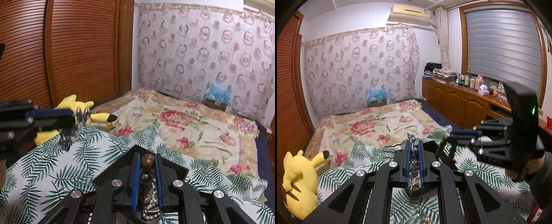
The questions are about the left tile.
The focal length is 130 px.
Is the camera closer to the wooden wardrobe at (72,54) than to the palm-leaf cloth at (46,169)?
no

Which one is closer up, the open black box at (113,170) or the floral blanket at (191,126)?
I'd say the open black box.

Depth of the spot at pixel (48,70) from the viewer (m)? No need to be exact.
I'd say 0.76 metres.

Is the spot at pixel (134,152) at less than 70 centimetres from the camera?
yes

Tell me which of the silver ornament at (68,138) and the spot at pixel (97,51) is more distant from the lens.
I think the spot at pixel (97,51).

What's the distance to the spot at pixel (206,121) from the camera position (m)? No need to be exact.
Depth: 1.01 metres.

